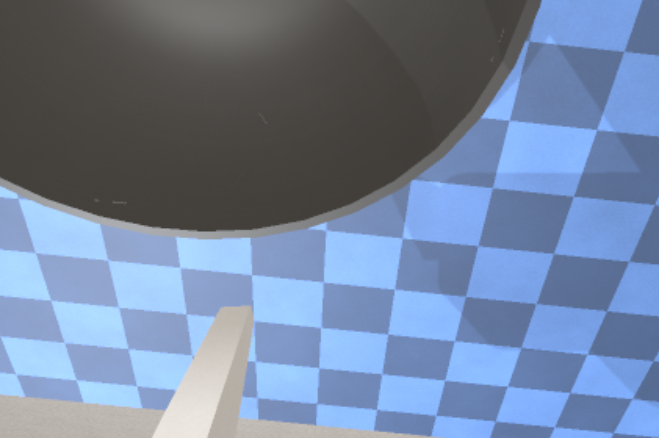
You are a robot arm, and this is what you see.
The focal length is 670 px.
**Question:** Is the tool tip left of the bowl near column 208, row 35? Answer yes or no.
**Answer:** no

**Question:** Given the gripper's current pointing direction, how far ahead of the fingertips is the bowl near column 208, row 35? A rough figure will do. Reply in plain English.
**Answer:** About 9 cm, forward only.

**Question:** How far do the fingertips need to slide left or right to match up with pixel column 407, row 75? A rough figure will do. Reply in plain English.
**Answer:** Maybe 1 cm to the left.

**Question:** How far is pixel column 407, row 75 beyond where the jaws currently end, along the gripper axis? A rough figure will do. Reply in plain English.
**Answer:** That'd be 7 cm.

